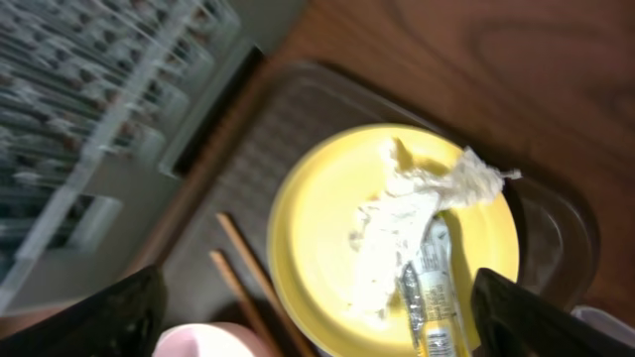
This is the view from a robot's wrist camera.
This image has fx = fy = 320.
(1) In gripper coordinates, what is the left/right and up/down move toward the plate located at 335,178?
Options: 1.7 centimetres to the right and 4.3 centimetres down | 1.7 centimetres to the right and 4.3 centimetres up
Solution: 1.7 centimetres to the right and 4.3 centimetres down
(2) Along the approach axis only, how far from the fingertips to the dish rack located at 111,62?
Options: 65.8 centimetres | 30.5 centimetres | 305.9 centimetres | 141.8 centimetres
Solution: 30.5 centimetres
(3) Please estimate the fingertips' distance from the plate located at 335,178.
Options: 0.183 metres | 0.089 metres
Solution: 0.183 metres
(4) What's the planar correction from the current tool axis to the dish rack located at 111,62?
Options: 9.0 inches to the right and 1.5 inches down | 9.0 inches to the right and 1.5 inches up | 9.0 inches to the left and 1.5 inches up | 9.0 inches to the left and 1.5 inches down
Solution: 9.0 inches to the left and 1.5 inches up
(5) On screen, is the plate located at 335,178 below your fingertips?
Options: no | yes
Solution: no
